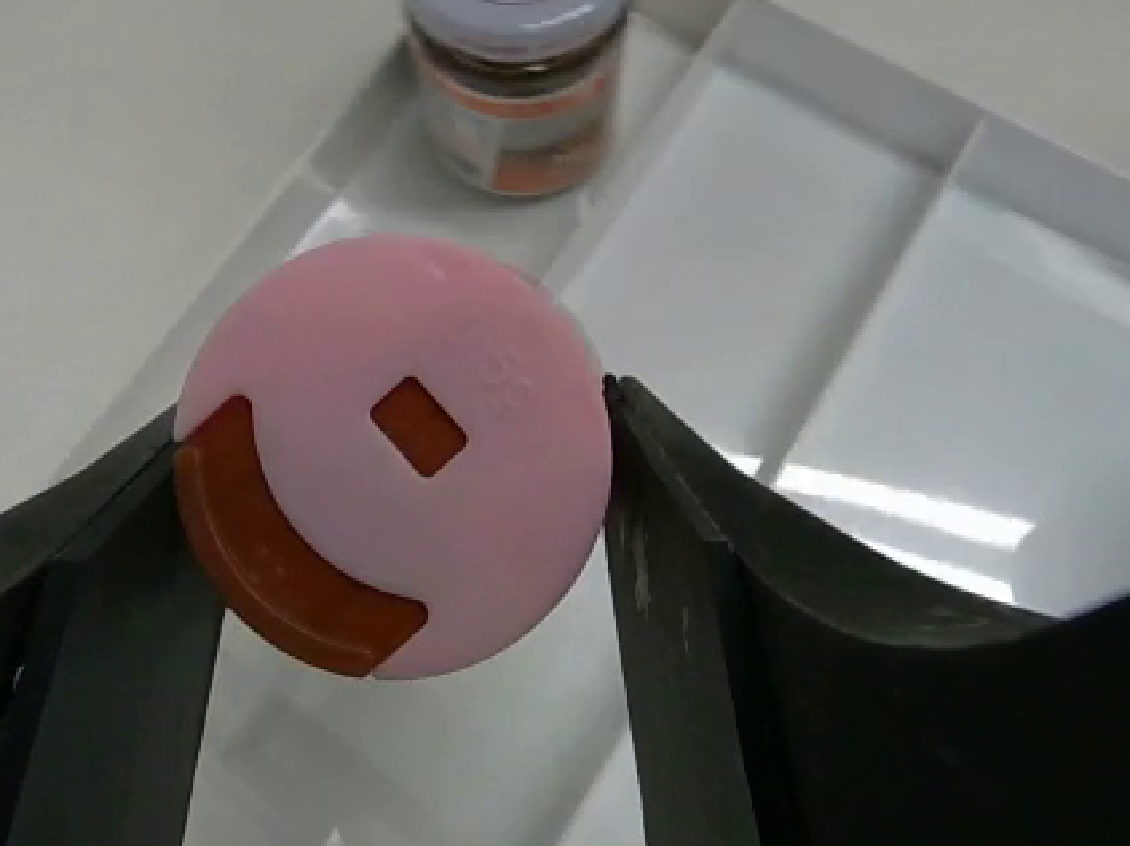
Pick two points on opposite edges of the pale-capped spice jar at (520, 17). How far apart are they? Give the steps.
True size ≈ 5.3 cm
Edge pixels: (408, 17), (625, 17)
Apparent size = 625 − 408 = 217 px
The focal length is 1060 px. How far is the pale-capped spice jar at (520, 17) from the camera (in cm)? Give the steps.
Distance from the camera = focal length × true size / apparent size = 1060 × 5.3 / 217 = 25.9 cm
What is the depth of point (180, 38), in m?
0.370
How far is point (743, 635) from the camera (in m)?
0.073
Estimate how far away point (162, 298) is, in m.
0.334
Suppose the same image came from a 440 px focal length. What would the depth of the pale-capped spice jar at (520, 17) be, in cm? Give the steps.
Distance from the camera = focal length × true size / apparent size = 440 × 5.3 / 217 = 10.7 cm
